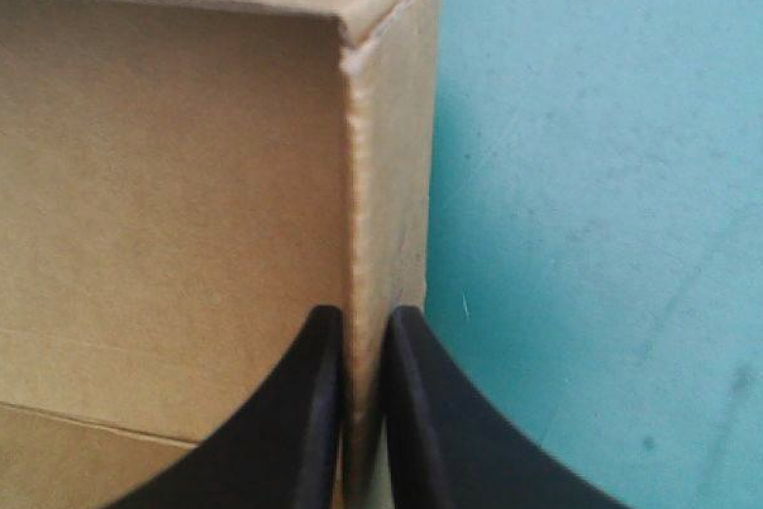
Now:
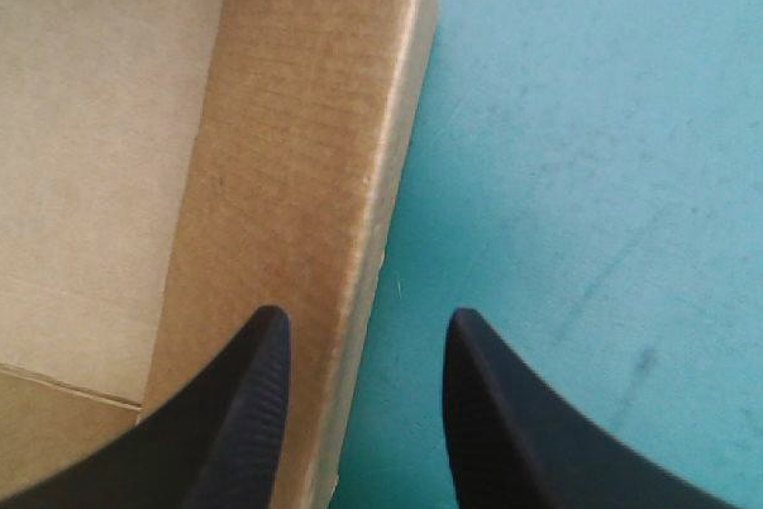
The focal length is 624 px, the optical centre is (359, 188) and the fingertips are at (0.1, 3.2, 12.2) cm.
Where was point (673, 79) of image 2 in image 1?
[738, 72]
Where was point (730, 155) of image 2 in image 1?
out of view
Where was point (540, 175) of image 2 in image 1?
[607, 181]
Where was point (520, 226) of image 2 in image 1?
[590, 236]
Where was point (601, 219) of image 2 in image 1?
[677, 225]
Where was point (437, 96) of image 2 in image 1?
[490, 107]
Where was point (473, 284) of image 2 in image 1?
[545, 301]
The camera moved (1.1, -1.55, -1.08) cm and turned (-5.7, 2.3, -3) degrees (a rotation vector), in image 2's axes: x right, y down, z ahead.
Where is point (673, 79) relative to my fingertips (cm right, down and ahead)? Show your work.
Same point in image 1: (738, 72)
Lens distortion: small
Corrected for the turn = (738, 72) rotated by (5.7, -2.3, 3) degrees = (719, 29)
Shift in y = 29 - 79 = -50 px
Pixels from centre = 29 - 188 = -159 px
Depth = (focal length × move down - pixels from centre × move ahead) / shift = (624 × (-1.55) - (-159) × (-1.08)) / (-50) = (-967.2 - 171.72) / (-50) = -1138.92 / (-50) = 22.8 cm
Right of the camera = (x - centre x) × depth / focal length = (673 - 359) × 22.8 / 624 = 11.5 cm
Down from the camera = (y - centre y) × depth / focal length = (79 - 188) × 22.8 / 624 = -4.0 cm
From the fingertips = (right, down, depth) - fingertips = (11.5, -4.0, 22.8) - (0.1, 3.2, 12.2) = (11.4, -7.2, 10.6) cm
Between the fingers? no
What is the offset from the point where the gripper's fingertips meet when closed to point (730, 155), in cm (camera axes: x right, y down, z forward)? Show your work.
Same point in image 1: out of view, so can't triangulate
Estimated depth ≈ 22.8 cm
Right of the camera ≈ 13.4 cm
Down from the camera ≈ -1.2 cm
From the fingertips = (right, down, depth) - fingertips = (13.4, -1.2, 22.8) - (0.1, 3.2, 12.2) = (13.3, -4.4, 10.6) cm
Between the fingers? no
